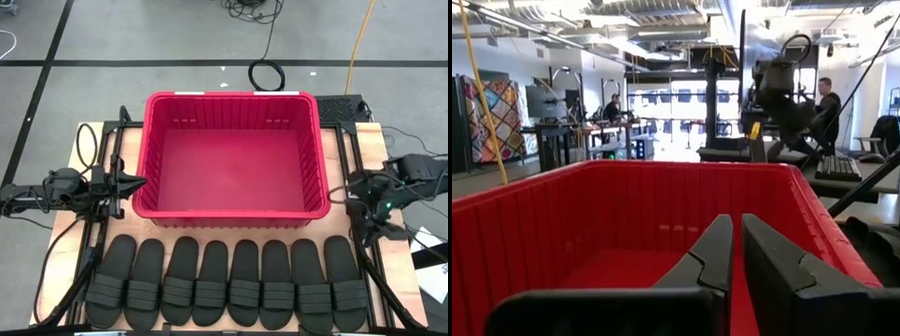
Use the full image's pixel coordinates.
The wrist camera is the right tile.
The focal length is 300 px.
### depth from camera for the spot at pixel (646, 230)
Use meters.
It's about 0.694m away.

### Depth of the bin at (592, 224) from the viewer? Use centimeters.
It's about 67.4cm away.

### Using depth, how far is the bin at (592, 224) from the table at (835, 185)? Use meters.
0.822m

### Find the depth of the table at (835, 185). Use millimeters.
Depth: 1018mm.

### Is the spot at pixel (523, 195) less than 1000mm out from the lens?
yes

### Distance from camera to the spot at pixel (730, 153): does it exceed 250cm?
no

